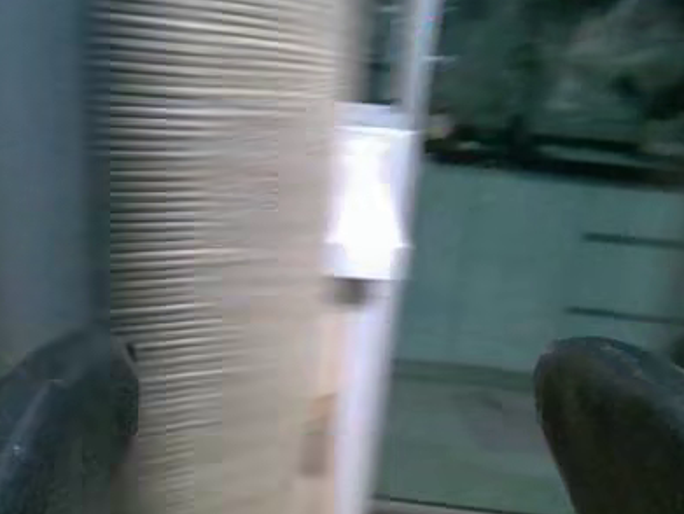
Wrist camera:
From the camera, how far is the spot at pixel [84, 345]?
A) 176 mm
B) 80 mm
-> B)
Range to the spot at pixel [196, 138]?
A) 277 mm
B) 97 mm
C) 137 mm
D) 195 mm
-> B)
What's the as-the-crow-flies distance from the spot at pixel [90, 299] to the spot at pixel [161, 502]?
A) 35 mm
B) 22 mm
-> A)
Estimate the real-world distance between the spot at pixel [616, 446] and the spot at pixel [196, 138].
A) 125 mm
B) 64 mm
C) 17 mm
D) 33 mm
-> B)
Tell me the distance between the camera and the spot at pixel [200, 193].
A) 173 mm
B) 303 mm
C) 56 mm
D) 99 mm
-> D)
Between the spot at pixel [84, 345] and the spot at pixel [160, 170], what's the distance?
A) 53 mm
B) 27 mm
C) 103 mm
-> B)
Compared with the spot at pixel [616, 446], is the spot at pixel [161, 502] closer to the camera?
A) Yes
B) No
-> B)
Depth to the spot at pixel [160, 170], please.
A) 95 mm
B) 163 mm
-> A)
